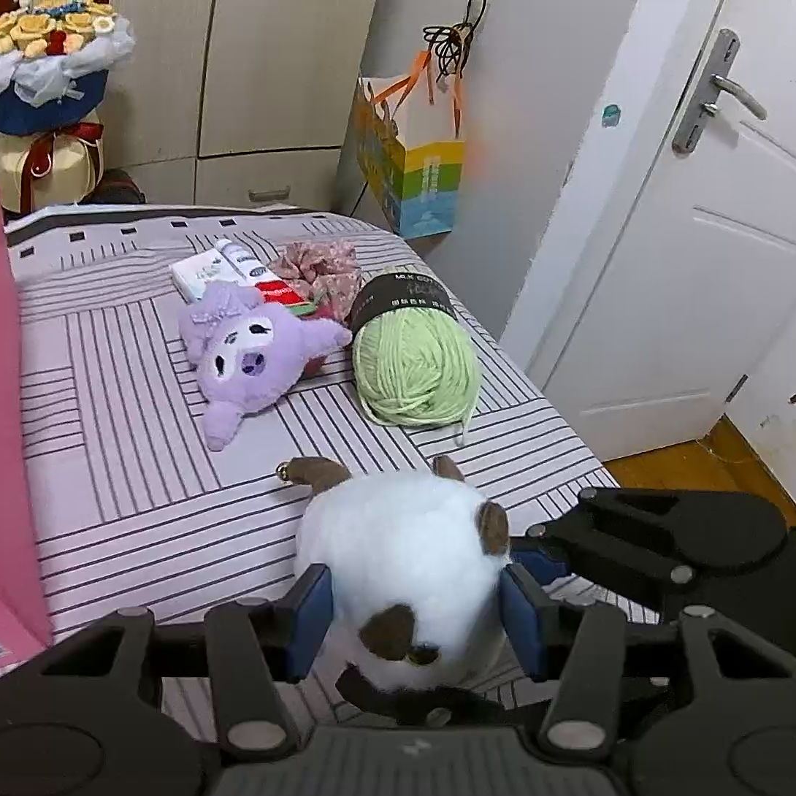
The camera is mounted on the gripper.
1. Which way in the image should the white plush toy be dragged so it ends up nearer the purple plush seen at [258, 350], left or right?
left
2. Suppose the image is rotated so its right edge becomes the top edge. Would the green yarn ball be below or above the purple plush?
above
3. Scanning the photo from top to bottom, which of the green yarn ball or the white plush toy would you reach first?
the green yarn ball
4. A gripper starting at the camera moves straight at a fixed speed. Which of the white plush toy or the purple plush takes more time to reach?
the purple plush
